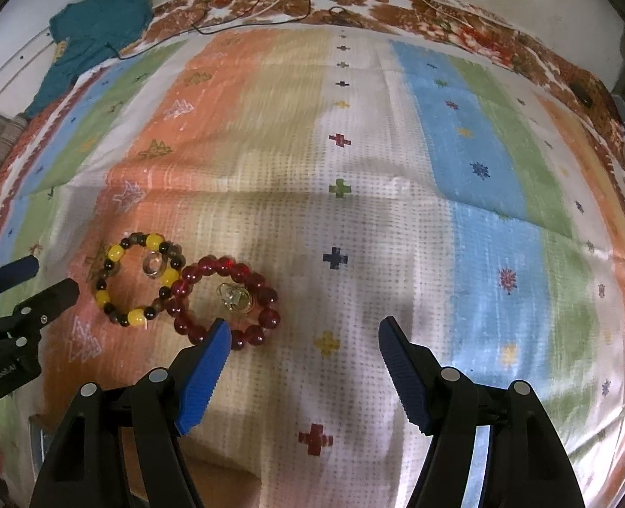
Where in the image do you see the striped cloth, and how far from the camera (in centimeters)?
(352, 192), 19.0 centimeters

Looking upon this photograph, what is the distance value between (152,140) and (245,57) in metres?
0.19

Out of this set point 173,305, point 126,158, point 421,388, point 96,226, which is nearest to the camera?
point 421,388

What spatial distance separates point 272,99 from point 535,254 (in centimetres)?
30.3

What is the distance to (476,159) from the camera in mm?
217

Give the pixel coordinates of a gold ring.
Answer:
(236, 300)

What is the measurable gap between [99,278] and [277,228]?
0.15m

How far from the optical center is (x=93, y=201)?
0.19 m

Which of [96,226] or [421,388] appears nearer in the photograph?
[421,388]

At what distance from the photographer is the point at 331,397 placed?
136 mm

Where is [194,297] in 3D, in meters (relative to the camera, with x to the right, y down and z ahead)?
(-0.079, 0.029, 0.163)

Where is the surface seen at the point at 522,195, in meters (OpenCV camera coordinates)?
(0.216, -0.062, 0.203)

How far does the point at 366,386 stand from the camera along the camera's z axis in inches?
5.44

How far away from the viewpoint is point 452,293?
160mm

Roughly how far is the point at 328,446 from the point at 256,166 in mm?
206

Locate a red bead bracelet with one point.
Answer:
(266,295)

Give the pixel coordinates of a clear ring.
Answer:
(154, 264)

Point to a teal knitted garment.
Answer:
(95, 34)

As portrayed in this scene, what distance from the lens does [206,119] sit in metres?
0.24

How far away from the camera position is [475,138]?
0.762 feet

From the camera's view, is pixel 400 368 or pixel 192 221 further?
pixel 192 221

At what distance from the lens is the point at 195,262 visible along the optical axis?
17.4 cm
